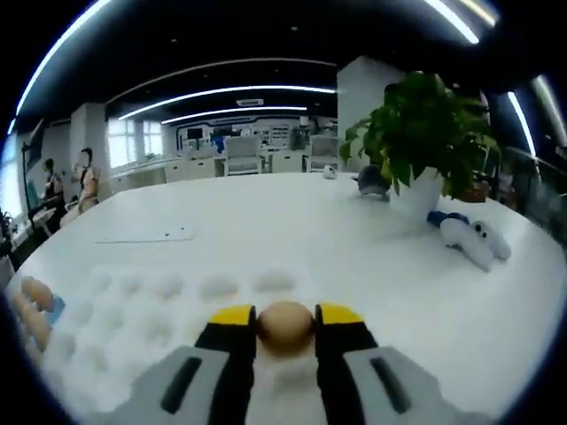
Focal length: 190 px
Can you tell me which is farther away, the white tray at 168,310 or the egg at 285,325? Answer: the white tray
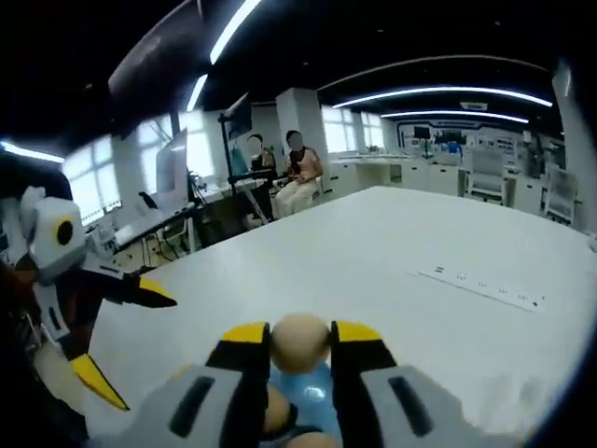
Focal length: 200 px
Can you tell me which is farther away, point 409,301 or the blue tray at 314,389? Answer: point 409,301
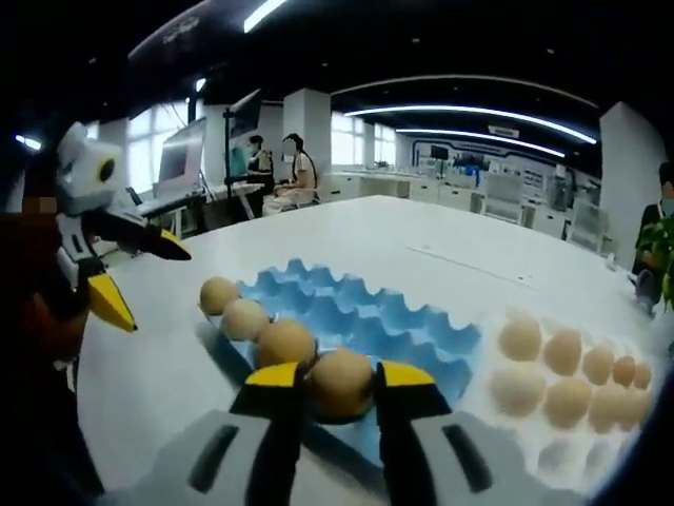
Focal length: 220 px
Can you tell me which is farther away, the blue egg tray at 369,322 or point 483,280? Answer: point 483,280
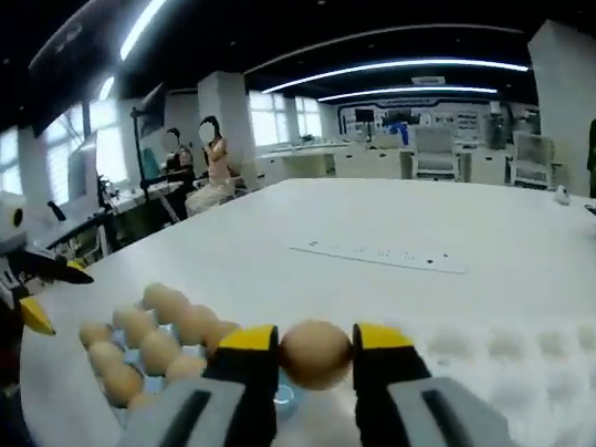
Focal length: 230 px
Can you tell me which is farther away, the brown egg at 314,353 or point 503,147? Answer: point 503,147
